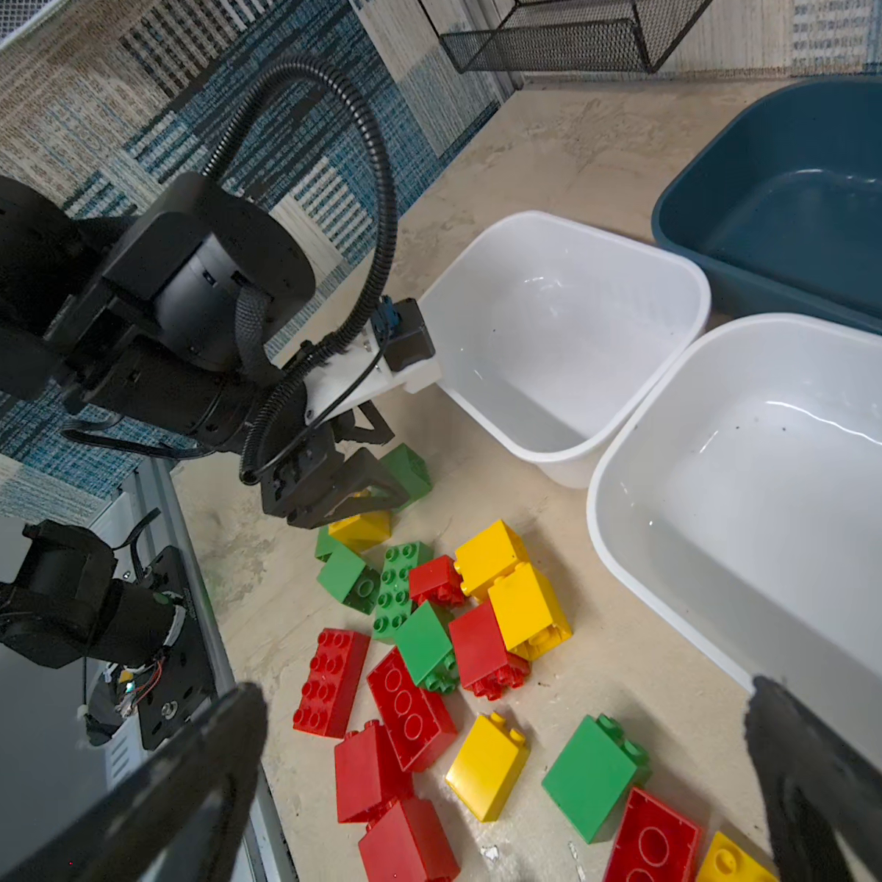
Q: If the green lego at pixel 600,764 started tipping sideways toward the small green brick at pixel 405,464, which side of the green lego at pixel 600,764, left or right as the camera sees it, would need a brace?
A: left
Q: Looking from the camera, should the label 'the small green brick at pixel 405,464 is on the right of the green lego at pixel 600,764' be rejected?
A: yes
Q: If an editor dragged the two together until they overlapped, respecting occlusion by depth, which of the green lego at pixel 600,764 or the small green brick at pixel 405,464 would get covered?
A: the small green brick
